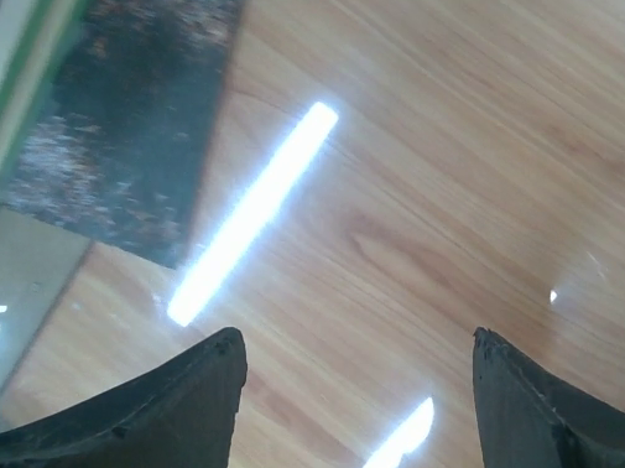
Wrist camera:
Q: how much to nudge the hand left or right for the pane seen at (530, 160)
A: 2.7 in right
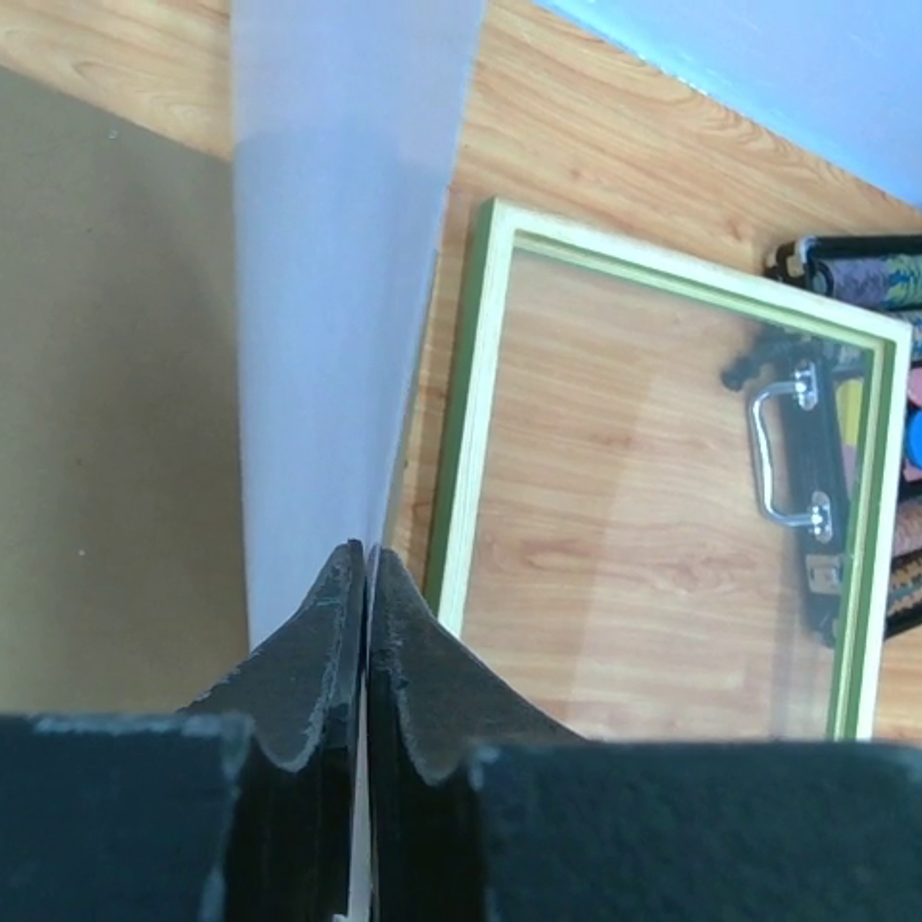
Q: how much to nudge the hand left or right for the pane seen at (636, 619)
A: 6.9 in right
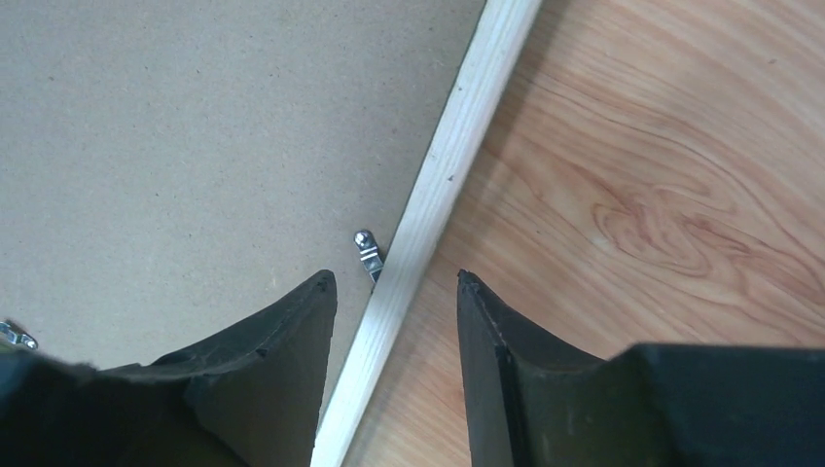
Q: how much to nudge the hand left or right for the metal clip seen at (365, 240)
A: 0.4 in left
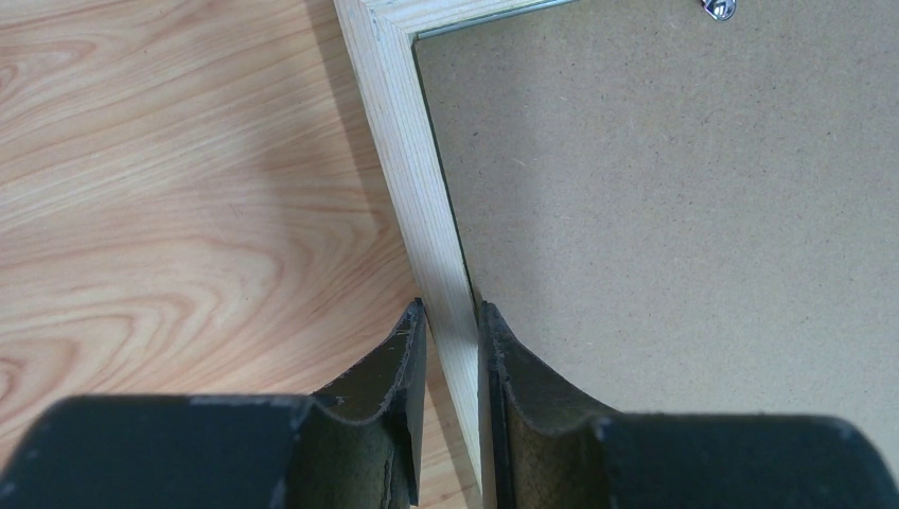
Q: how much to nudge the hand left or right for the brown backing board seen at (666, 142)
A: 2.7 in right
